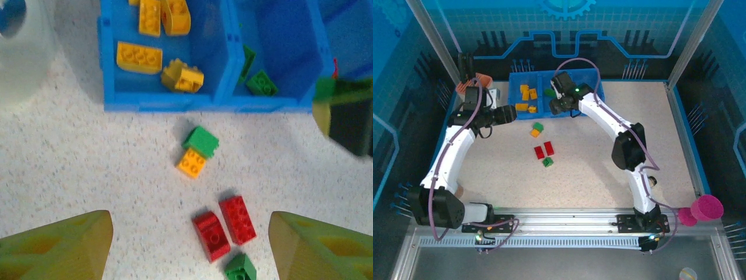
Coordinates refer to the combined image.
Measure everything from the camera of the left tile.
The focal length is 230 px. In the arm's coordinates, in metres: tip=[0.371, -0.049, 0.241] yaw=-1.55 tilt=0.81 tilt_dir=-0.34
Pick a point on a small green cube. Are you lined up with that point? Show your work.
Small green cube: at (201, 142)
Going straight down, the gripper lands at: (130, 209)
Offset right in the image ~ 0.088 m
Offset up in the image ~ 0.092 m
Image right, in the arm's axes = (cos(yaw), sin(yaw)) = (cos(-1.55), sin(-1.55)) = (0.021, -1.000)
Image up, in the arm's axes = (-sin(yaw), cos(yaw)) = (1.000, 0.021)
Move = offset right * image right + offset up * image up = 0.088 * (0.021, -1.000) + 0.092 * (1.000, 0.021) = (0.094, -0.086) m
Goal = tip + move = (0.371, -0.049) + (0.094, -0.086) = (0.465, -0.135) m
Distance to move = sqrt(0.094**2 + (-0.086)**2) = 0.127 m
Lined up (within 0.02 m)? 0.127 >= 0.02, so no
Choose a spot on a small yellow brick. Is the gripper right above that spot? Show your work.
Small yellow brick: at (191, 162)
Going straight down, the gripper lands at: (130, 209)
Offset right in the image ~ 0.078 m
Offset up in the image ~ 0.063 m
Image right, in the arm's axes = (cos(yaw), sin(yaw)) = (cos(-1.55), sin(-1.55)) = (0.021, -1.000)
Image up, in the arm's axes = (-sin(yaw), cos(yaw)) = (1.000, 0.021)
Move = offset right * image right + offset up * image up = 0.078 * (0.021, -1.000) + 0.063 * (1.000, 0.021) = (0.065, -0.077) m
Goal = tip + move = (0.371, -0.049) + (0.065, -0.077) = (0.436, -0.126) m
Distance to move = sqrt(0.065**2 + (-0.077)**2) = 0.101 m
Lined up (within 0.02 m)? 0.101 >= 0.02, so no
